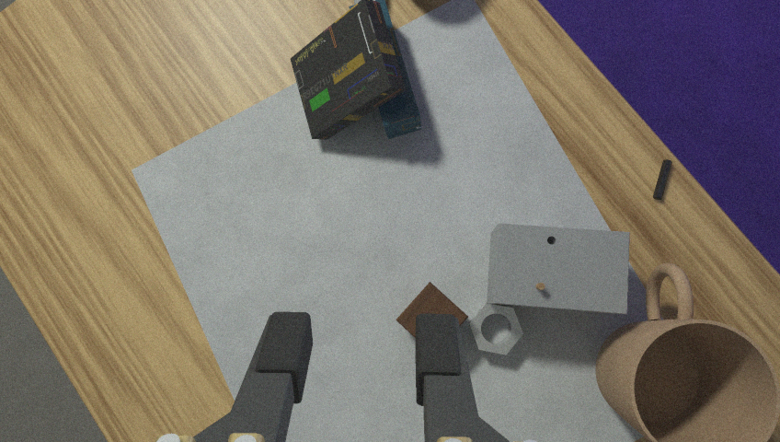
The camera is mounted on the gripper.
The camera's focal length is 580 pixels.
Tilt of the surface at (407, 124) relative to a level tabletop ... 90°
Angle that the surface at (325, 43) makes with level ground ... 38°
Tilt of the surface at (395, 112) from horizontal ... 0°
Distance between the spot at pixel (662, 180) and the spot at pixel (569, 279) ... 0.14 m
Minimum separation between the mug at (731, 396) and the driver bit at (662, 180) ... 0.07 m
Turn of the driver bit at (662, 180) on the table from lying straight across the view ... 72°
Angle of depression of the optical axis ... 81°
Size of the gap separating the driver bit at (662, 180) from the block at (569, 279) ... 0.06 m
